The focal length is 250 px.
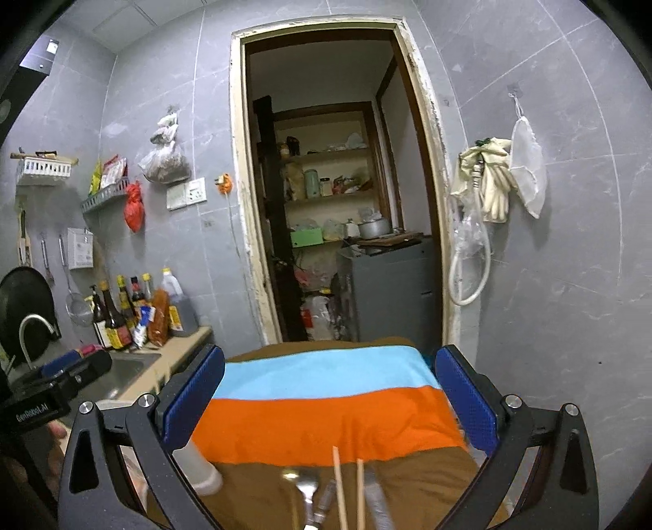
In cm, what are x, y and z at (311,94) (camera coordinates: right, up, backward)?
(-14.6, 157.2, -177.0)

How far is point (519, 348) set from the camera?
62.0 centimetres

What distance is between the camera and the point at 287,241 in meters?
1.707

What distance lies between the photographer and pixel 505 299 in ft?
2.286

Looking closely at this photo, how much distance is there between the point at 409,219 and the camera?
5.574ft

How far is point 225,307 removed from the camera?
2.858 ft

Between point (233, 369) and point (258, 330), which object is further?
point (258, 330)

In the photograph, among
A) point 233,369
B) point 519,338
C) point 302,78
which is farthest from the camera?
point 302,78

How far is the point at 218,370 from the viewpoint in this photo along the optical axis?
10.0cm

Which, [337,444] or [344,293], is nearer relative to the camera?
[337,444]

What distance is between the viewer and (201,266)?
83.6 centimetres

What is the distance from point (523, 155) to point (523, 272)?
0.349m

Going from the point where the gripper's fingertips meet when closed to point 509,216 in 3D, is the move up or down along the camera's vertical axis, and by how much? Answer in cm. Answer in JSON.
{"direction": "up", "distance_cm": 22.2}

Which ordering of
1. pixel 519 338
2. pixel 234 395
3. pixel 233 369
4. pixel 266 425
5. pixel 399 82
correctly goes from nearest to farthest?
pixel 266 425 < pixel 234 395 < pixel 233 369 < pixel 519 338 < pixel 399 82

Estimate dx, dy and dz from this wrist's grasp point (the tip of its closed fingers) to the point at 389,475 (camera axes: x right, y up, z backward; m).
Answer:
(0.078, -0.221, -0.110)

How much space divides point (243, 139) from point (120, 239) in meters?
0.675

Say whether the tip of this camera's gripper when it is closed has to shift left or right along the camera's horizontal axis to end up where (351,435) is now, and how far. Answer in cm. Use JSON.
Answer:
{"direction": "right", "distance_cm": 3.5}

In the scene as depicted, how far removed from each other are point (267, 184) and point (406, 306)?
1.175 meters

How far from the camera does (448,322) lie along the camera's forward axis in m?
0.934

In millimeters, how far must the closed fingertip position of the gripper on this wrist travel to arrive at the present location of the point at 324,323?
1725

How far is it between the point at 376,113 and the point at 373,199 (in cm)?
78.9

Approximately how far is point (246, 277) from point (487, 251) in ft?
2.736

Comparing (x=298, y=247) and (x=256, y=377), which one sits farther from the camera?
(x=298, y=247)

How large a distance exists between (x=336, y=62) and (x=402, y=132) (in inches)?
28.27

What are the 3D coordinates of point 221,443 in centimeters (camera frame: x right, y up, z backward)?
(-17.3, -27.4, -31.3)

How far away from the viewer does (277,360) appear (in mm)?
558

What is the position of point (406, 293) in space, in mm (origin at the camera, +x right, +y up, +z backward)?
(411, -95, -1272)
